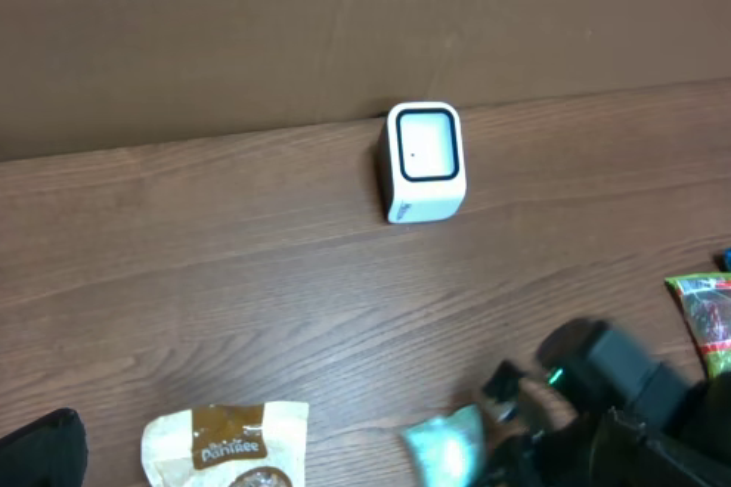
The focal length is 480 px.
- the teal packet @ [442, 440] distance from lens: 49.4 cm.
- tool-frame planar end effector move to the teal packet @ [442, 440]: Right by 11.2 cm and down by 30.7 cm.
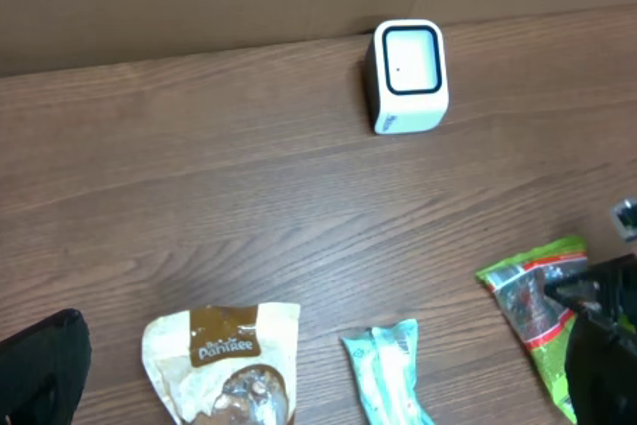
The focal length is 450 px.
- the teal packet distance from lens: 48.6 cm.
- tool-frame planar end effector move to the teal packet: Right by 6.4 cm and down by 31.1 cm.
